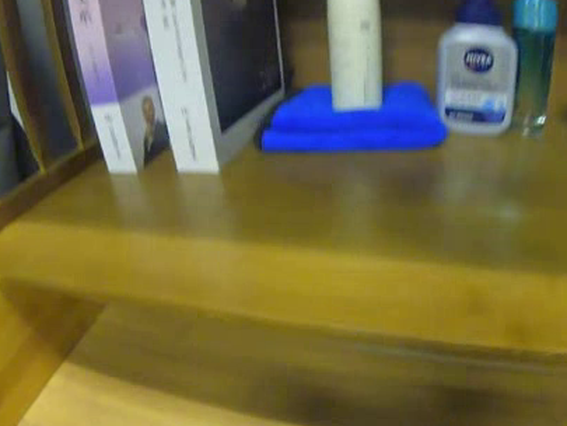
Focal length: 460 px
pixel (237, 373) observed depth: 29.3 centimeters
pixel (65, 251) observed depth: 25.4 centimeters
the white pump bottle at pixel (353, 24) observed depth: 34.1 centimeters
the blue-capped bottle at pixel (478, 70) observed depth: 31.8 centimeters
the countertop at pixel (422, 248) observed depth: 21.6 centimeters
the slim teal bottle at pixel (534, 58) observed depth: 31.5 centimeters
